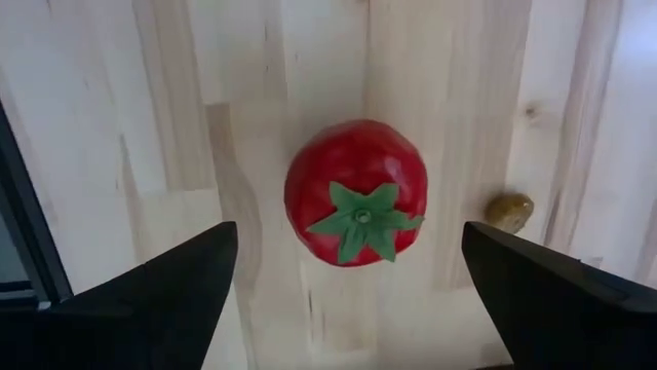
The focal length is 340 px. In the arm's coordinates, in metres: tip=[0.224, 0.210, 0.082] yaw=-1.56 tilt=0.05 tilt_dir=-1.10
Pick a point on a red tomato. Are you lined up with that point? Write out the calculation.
Red tomato: at (357, 206)
Spot straight below the gripper: (349, 204)
Error right in the image ~ 0.004 m
Error up in the image ~ 0.000 m
Image right, in the arm's axes = (cos(yaw), sin(yaw)) = (cos(-1.56), sin(-1.56)) = (0.011, -1.000)
Image up, in the arm's axes = (-sin(yaw), cos(yaw)) = (1.000, 0.011)
Move = error right * image right + error up * image up = 0.004 * (0.011, -1.000) + 0.000 * (1.000, 0.011) = (0.000, -0.004) m
Goal = tip + move = (0.224, 0.210) + (0.000, -0.004) = (0.224, 0.206) m
Length of the move = sqrt(0.000**2 + (-0.004)**2) = 0.004 m
Lined up (within 0.02 m)? 0.004 < 0.02, so yes
